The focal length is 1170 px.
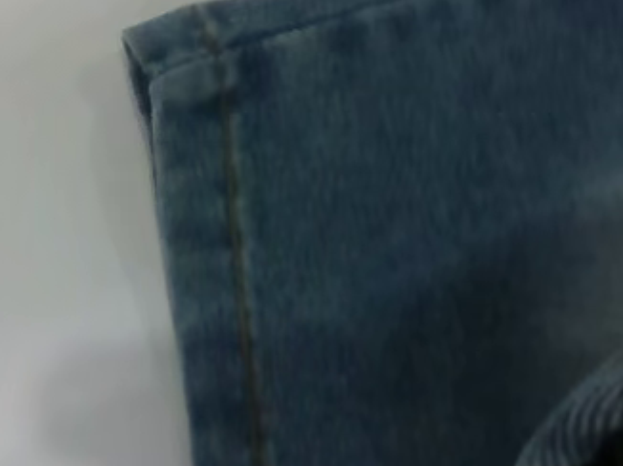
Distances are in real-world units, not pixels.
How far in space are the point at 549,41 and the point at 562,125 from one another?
0.021m

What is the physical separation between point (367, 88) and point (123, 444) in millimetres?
98

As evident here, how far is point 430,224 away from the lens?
0.266 m

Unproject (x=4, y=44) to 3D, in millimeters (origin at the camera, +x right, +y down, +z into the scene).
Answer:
(-75, -46, 284)

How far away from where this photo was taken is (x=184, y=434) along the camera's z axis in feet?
0.853

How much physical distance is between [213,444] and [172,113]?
0.247 ft

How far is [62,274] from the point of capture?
0.883 feet

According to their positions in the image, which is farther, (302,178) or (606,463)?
(302,178)

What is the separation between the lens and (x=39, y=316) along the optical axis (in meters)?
0.266

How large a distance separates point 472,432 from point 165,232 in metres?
0.081

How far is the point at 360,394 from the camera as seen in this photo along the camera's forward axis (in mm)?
256

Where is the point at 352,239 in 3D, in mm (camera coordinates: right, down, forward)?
(9, 2, 263)

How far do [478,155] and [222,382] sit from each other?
3.07 inches

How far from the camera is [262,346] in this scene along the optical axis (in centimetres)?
25.7

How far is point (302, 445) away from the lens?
9.96 inches

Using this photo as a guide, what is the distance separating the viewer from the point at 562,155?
0.272 m

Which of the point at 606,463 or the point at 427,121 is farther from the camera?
the point at 427,121

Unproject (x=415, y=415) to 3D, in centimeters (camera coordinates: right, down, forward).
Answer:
(2.2, 4.0, 25.6)

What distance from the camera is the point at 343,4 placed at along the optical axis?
278 millimetres

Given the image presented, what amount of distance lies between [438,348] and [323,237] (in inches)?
1.38
